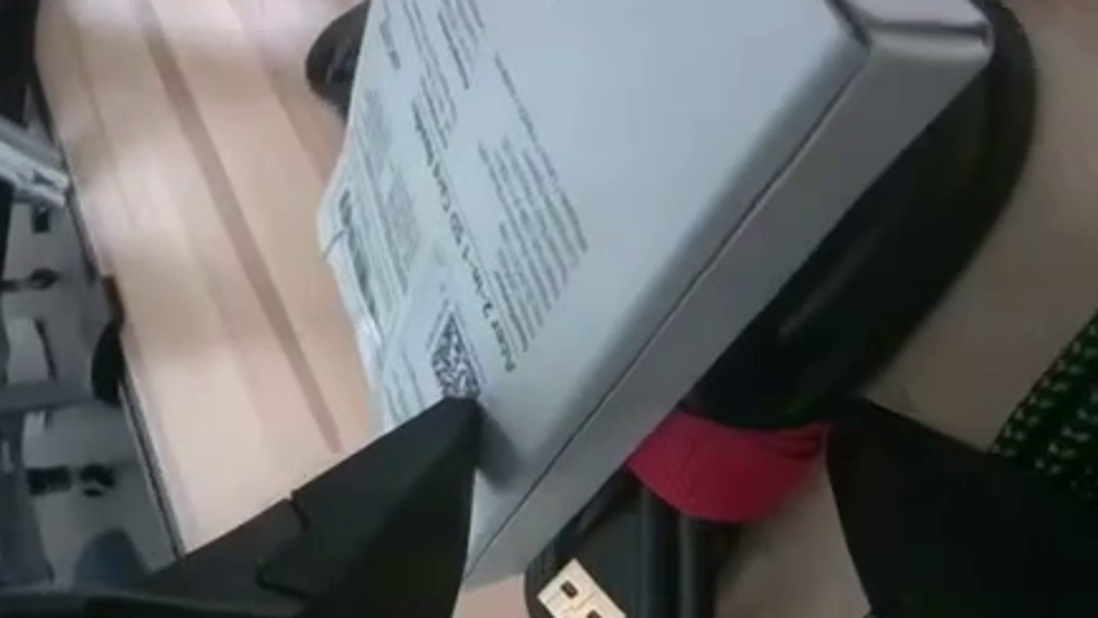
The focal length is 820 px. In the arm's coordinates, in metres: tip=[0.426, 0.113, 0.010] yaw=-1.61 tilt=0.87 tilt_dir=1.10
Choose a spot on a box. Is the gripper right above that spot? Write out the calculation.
Box: pixel (669, 41)
Spot straight below the gripper: (663, 429)
Gap right in the picture: about 0.025 m
Gap up in the picture: about 0.041 m
Picture right, in the arm's axes = (cos(yaw), sin(yaw)) = (cos(-1.61), sin(-1.61)) = (-0.039, -0.999)
Picture up, in the arm's axes = (-sin(yaw), cos(yaw)) = (0.999, -0.039)
Move = gap right * picture right + gap up * picture up = 0.025 * (-0.039, -0.999) + 0.041 * (0.999, -0.039) = (0.040, -0.027) m
Goal = tip + move = (0.426, 0.113) + (0.040, -0.027) = (0.466, 0.086) m
Distance to move = sqrt(0.040^2 + (-0.027)^2) = 0.048 m
Lined up (within 0.02 m)? 0.048 >= 0.02, so no
